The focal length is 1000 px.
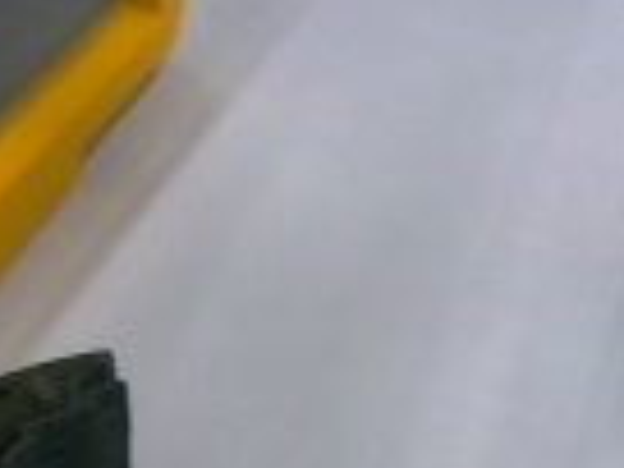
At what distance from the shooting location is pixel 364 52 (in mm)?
378

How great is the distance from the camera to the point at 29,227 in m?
0.30

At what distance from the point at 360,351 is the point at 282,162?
0.08 metres

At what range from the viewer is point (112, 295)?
0.952ft

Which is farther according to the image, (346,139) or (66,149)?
(346,139)

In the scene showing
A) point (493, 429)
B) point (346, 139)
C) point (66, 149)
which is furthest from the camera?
point (346, 139)

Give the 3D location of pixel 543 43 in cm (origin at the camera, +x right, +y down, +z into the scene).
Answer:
(9.1, -7.5, 39.2)

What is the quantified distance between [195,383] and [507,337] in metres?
0.09

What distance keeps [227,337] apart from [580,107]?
166 millimetres

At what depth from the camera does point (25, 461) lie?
77 millimetres

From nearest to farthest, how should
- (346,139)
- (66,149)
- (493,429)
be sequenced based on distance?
1. (493,429)
2. (66,149)
3. (346,139)

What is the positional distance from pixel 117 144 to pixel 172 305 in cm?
6.9

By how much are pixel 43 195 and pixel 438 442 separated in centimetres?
13.1

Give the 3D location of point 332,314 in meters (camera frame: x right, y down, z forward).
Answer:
(0.007, 0.023, 0.289)

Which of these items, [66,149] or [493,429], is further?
[66,149]

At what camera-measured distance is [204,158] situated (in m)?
0.33

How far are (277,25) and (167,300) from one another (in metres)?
0.14

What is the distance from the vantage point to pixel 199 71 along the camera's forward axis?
1.194 feet

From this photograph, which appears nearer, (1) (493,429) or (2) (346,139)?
(1) (493,429)

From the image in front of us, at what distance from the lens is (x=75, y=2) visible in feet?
1.04

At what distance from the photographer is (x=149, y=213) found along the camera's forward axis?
0.31 meters

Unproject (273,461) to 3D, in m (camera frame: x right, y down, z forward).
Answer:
(-0.009, 0.057, 0.253)

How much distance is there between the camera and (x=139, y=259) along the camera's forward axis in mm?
300
